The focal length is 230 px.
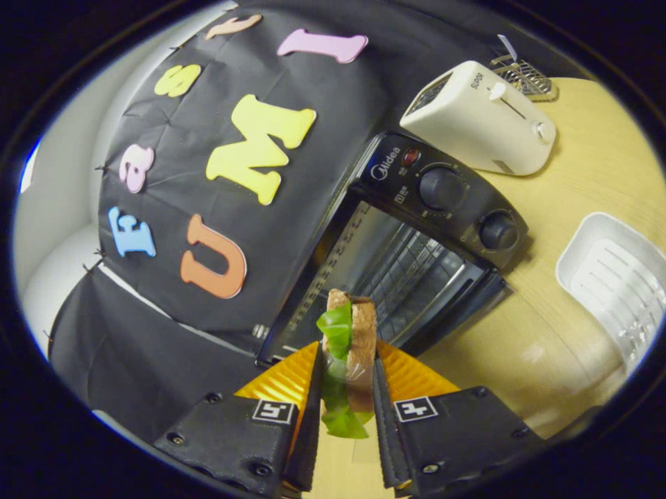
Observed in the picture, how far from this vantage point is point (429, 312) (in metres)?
0.23

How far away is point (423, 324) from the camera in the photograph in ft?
0.74

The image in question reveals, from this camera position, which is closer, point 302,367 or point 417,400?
point 417,400

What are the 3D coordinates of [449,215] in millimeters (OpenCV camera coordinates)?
(90, -31, 155)

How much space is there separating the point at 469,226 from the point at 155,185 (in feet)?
3.38

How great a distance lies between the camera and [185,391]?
27.13 inches

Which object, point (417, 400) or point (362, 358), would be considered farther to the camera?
point (362, 358)

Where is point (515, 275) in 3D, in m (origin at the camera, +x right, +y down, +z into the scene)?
(0.196, 0.030, 0.178)

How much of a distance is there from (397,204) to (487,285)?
0.436 ft

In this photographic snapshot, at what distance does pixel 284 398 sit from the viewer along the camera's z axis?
0.07m

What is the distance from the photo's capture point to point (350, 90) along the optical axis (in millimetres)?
488

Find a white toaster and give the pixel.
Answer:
(480, 118)

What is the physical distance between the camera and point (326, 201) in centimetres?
66.5

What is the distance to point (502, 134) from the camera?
15.6cm

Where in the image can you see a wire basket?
(518, 72)

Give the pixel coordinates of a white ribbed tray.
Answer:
(615, 277)

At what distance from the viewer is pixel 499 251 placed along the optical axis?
6.49 inches

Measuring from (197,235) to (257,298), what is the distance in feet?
1.22

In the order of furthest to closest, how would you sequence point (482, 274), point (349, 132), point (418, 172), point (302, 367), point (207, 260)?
point (207, 260), point (349, 132), point (482, 274), point (418, 172), point (302, 367)

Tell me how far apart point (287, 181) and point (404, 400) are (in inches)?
26.50
